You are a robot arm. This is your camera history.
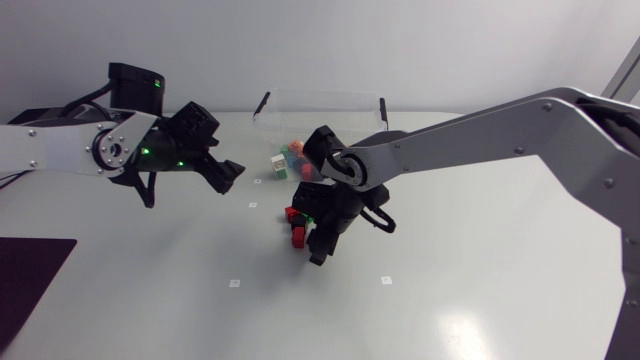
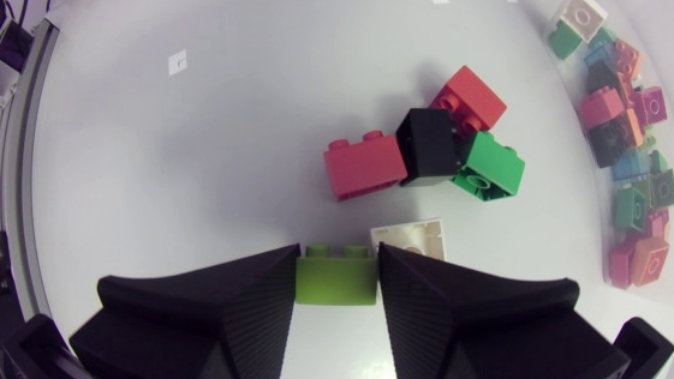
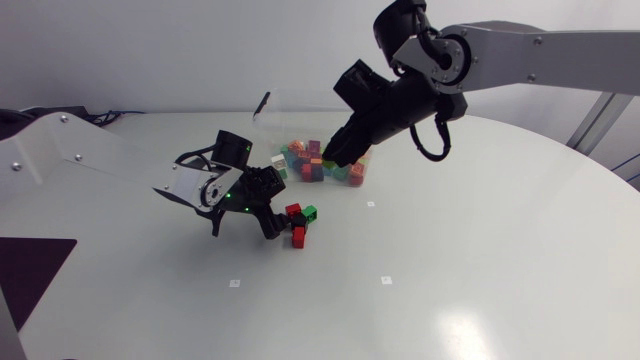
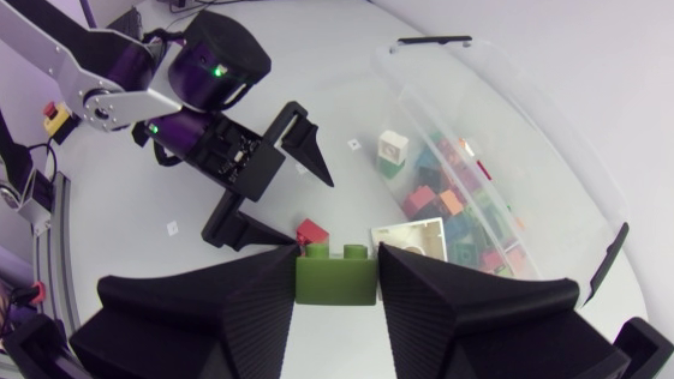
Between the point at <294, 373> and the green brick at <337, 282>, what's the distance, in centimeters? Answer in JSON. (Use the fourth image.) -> {"answer_cm": 22.2}
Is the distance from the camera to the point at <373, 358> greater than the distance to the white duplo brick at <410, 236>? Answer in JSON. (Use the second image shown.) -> {"answer": true}
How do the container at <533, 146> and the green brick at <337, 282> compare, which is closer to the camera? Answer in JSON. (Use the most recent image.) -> {"answer": "green brick"}
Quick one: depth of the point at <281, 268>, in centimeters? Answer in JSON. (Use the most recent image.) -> {"answer_cm": 7.8}
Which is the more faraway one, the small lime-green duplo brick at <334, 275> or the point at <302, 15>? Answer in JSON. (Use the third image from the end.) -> {"answer": "point at <302, 15>"}
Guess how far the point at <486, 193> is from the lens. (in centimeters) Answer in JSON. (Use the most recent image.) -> {"answer_cm": 16.0}
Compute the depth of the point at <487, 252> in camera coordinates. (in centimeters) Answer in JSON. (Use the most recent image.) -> {"answer_cm": 19.5}
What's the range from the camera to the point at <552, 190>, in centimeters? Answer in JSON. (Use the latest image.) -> {"answer_cm": 25.4}
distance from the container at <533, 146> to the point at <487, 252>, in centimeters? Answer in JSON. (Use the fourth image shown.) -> {"answer_cm": 17.0}
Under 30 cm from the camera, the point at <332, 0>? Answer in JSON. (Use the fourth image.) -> {"answer": false}
